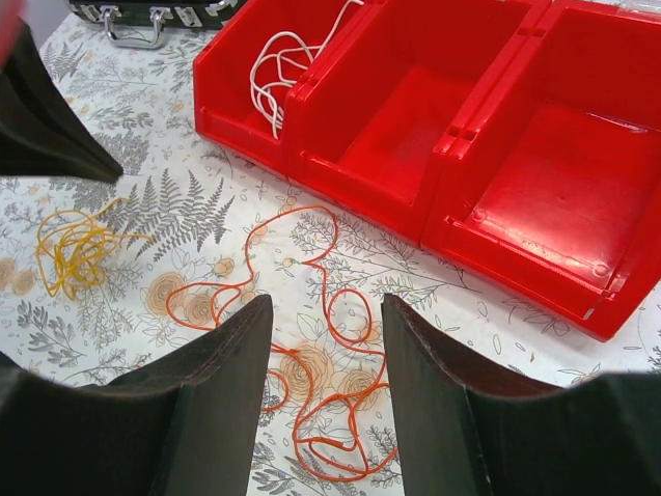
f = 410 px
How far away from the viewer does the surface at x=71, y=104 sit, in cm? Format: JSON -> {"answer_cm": 52.1}
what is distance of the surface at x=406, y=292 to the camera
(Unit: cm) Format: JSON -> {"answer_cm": 29.2}
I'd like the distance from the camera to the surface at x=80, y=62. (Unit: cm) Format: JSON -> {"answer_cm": 55.9}
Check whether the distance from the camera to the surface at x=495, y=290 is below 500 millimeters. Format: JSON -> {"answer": true}
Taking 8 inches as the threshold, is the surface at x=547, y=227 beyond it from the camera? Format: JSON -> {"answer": true}
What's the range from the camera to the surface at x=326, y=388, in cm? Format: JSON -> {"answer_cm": 27.8}
